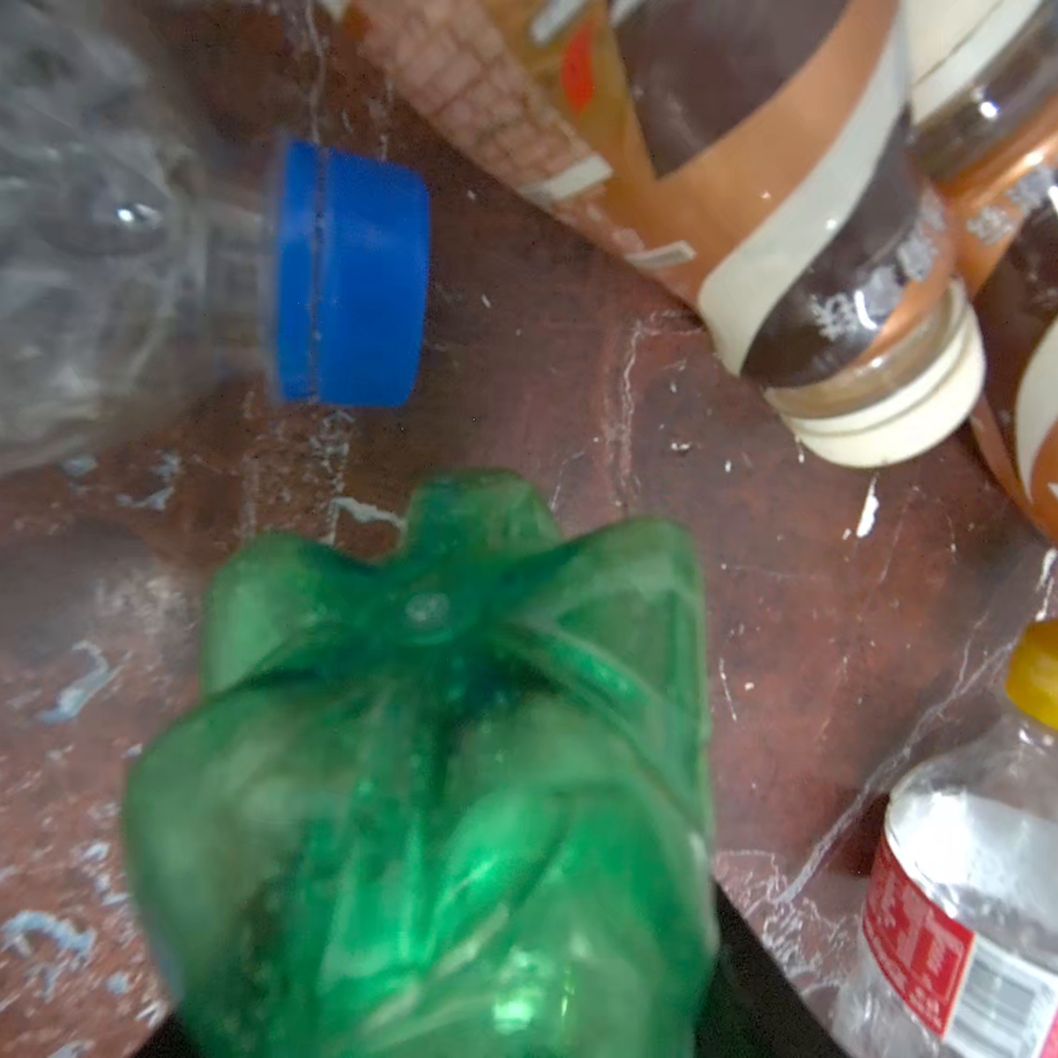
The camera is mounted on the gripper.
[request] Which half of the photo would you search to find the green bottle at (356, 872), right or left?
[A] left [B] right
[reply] [A] left
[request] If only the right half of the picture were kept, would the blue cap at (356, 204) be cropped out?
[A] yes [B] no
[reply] [A] yes
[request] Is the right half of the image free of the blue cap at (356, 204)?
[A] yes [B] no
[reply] [A] yes
